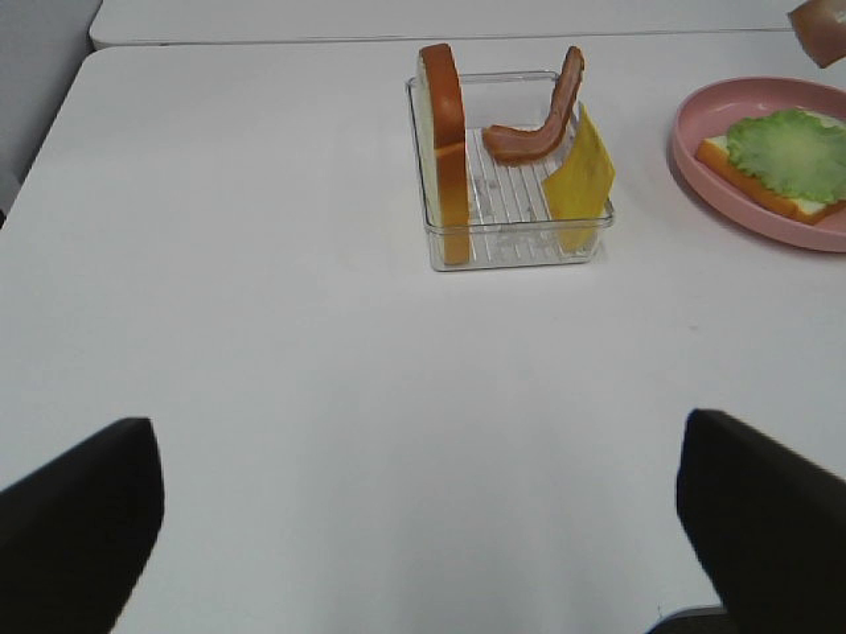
- Which way is the yellow cheese slice from the fingertips, left or right, and how far in millimetres? Roughly is fine. Leave out the unit. Use signs: + is right.
= 125
- Does the TCP fall short of the yellow cheese slice after 800mm along its heading? Answer yes or no.
= No.
